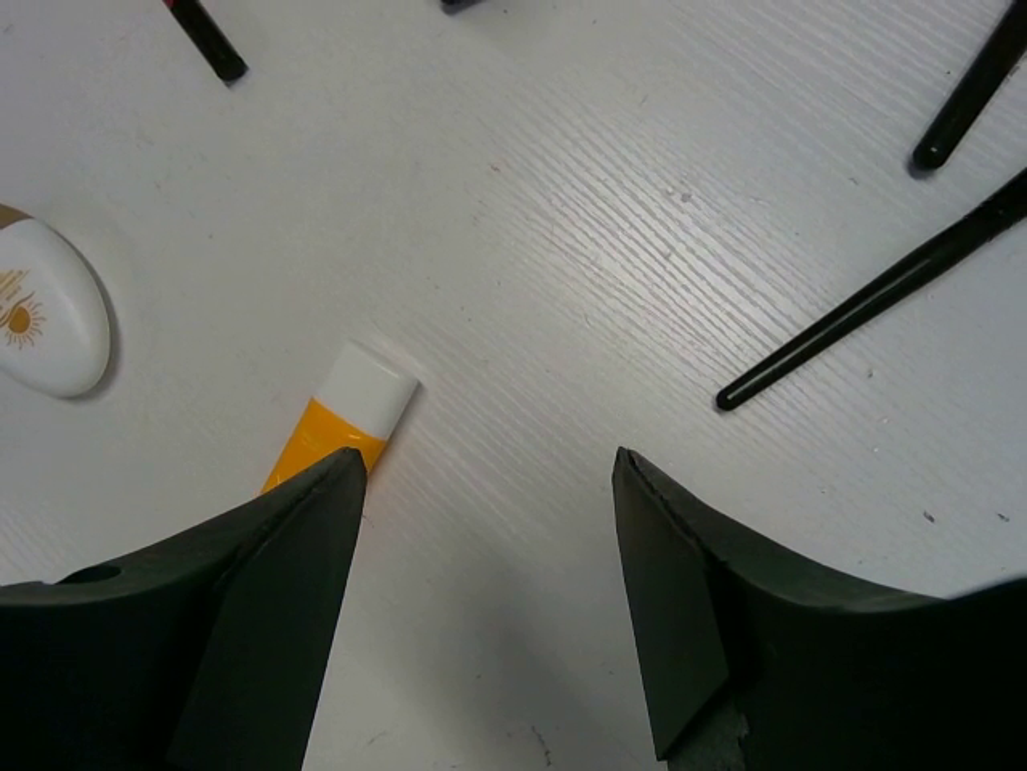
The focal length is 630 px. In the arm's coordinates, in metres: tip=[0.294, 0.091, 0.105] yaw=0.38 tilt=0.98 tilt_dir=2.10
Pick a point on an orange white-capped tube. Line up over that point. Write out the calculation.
Orange white-capped tube: at (349, 410)
Where the gripper would land: (549, 456)
Gap right in the image ~ -0.075 m
Gap up in the image ~ 0.018 m
Image right, in the arm's axes = (cos(yaw), sin(yaw)) = (cos(0.38), sin(0.38)) = (0.929, 0.371)
Image up, in the arm's axes = (-sin(yaw), cos(yaw)) = (-0.371, 0.929)
Move = gap right * image right + gap up * image up = -0.075 * (0.929, 0.371) + 0.018 * (-0.371, 0.929) = (-0.076, -0.011) m
Goal = tip + move = (0.294, 0.091) + (-0.076, -0.011) = (0.218, 0.080) m
Distance to move = sqrt((-0.076)**2 + (-0.011)**2) = 0.077 m
Lined up before moving (within 0.02 m)? 0.077 >= 0.02, so no
